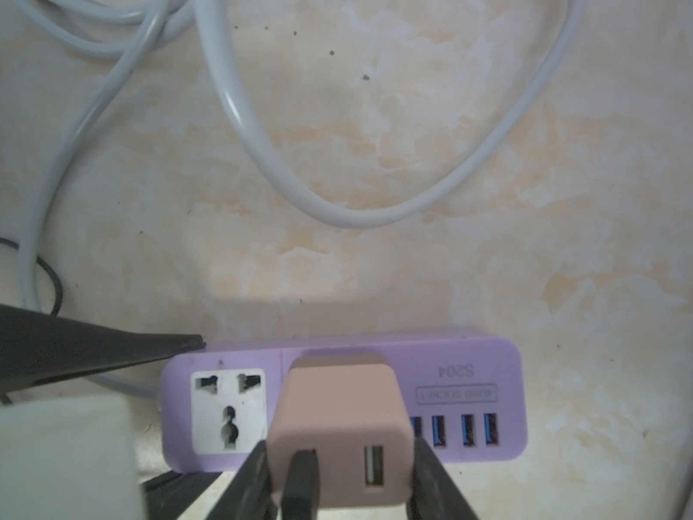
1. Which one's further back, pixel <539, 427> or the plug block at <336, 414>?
Pixel <539, 427>
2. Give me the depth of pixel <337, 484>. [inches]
Roughly 3 in
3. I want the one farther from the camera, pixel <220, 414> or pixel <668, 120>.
Pixel <668, 120>
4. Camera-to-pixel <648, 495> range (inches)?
Roughly 6 in
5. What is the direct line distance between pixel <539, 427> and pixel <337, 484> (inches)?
Roughly 5 in
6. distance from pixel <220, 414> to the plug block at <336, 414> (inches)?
Roughly 3 in
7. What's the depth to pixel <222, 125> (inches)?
Roughly 6 in
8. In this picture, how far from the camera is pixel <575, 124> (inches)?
Roughly 6 in
